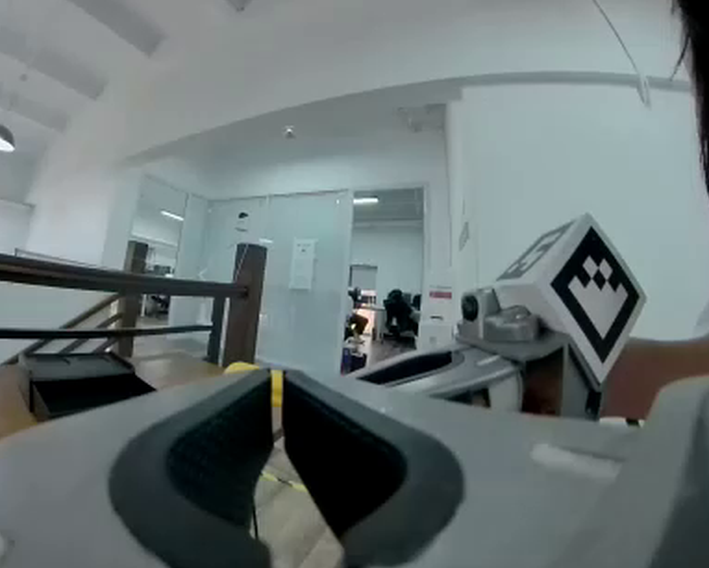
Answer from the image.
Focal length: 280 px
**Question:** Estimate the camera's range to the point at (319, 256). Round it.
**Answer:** Depth: 350 cm.

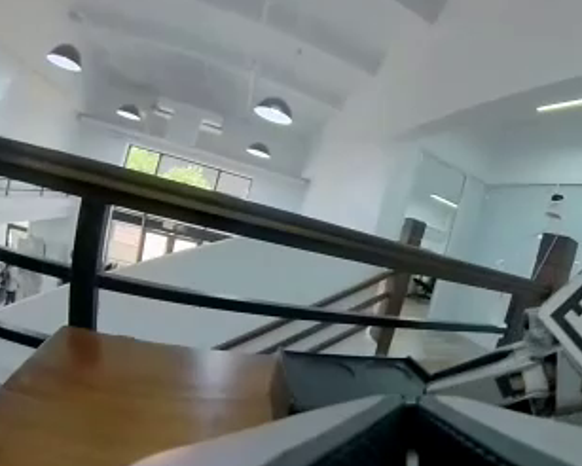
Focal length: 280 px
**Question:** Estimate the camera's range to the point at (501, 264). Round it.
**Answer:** Depth: 294 cm.

